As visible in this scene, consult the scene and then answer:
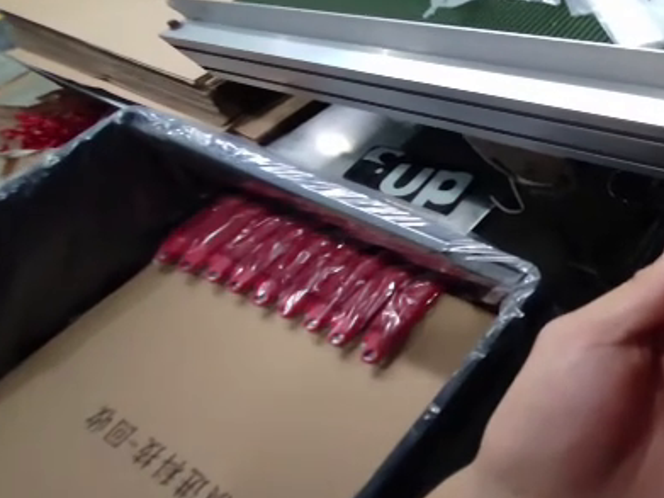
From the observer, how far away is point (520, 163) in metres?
0.451

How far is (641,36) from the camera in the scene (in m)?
0.296

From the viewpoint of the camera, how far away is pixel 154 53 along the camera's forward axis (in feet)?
2.700

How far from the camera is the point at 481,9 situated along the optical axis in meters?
0.427

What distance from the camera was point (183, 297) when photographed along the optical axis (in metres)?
0.746
